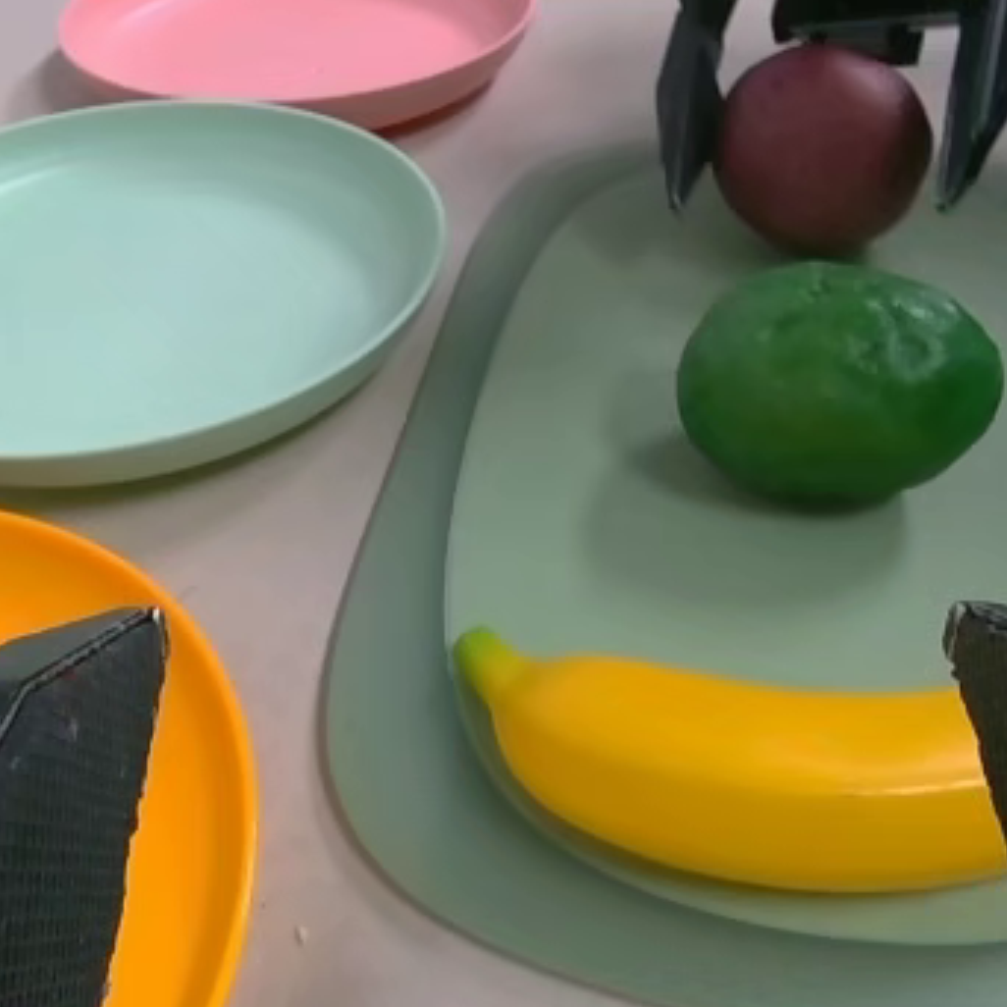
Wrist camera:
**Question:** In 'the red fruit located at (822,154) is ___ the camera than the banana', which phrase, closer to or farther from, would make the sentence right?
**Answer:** farther from

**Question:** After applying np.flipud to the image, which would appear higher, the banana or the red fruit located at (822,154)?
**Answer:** the banana

